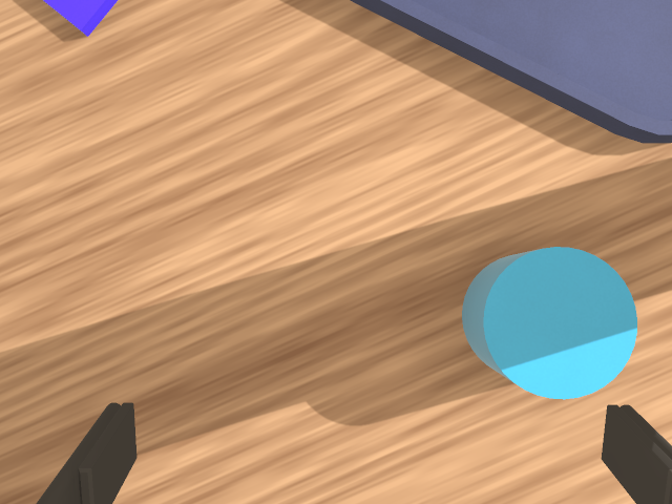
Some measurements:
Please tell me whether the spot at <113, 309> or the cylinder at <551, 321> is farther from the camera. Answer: spot at <113, 309>
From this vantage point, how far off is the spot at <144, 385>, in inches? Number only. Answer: 10
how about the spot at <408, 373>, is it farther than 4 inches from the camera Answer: Yes
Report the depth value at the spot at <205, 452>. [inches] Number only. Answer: 10
